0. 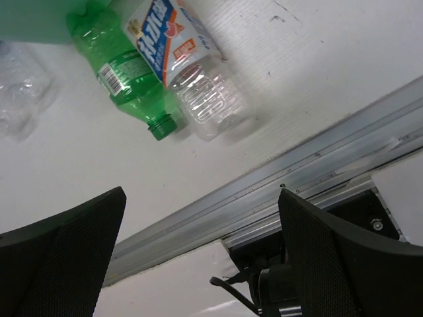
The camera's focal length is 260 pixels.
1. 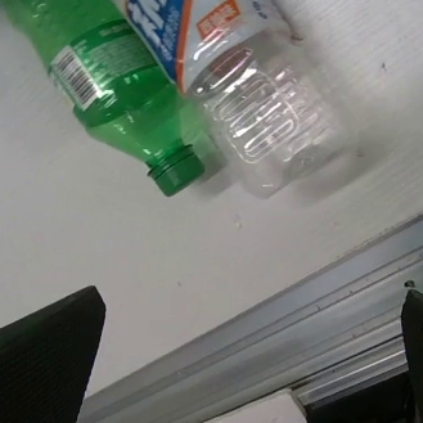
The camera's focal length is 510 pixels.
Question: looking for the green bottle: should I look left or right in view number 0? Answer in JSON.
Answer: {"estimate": "left"}

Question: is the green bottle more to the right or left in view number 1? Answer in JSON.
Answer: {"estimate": "left"}

